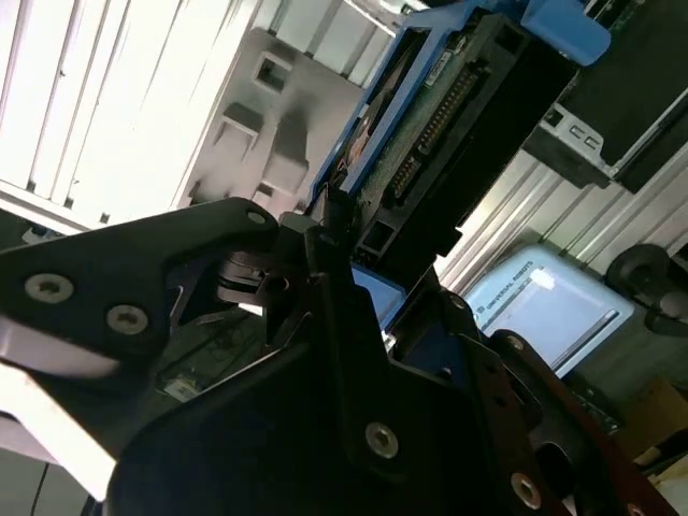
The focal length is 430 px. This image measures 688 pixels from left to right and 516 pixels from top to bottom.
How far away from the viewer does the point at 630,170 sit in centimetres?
31.1

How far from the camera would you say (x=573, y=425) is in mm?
100

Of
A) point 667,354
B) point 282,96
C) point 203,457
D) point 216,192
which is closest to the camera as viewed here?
point 203,457

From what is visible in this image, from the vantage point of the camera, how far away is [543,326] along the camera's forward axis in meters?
0.57

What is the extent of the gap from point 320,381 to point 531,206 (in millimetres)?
503

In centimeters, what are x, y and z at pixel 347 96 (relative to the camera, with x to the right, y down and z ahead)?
(0.5, -16.0, 43.0)

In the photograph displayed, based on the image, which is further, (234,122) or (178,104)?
(178,104)

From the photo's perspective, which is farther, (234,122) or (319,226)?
(234,122)

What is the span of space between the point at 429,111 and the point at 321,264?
54mm

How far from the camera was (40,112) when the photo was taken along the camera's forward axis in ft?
1.40

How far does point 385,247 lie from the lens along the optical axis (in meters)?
0.13

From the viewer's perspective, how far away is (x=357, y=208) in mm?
146

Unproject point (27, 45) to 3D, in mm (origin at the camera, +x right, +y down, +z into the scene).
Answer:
(-297, -197, 397)

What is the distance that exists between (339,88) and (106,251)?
38.6 centimetres

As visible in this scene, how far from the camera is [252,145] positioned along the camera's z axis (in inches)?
17.15

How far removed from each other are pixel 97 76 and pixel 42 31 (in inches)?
2.16

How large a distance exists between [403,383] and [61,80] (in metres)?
0.48

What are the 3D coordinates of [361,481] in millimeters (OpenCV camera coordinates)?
(3, 35, 65)

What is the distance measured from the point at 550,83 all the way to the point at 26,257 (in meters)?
0.12

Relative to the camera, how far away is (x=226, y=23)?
0.40 m

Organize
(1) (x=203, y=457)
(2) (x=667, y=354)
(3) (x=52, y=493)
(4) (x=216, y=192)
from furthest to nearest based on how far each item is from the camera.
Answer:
(2) (x=667, y=354), (3) (x=52, y=493), (4) (x=216, y=192), (1) (x=203, y=457)

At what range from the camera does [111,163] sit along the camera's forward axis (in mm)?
460

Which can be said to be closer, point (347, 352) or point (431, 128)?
point (347, 352)
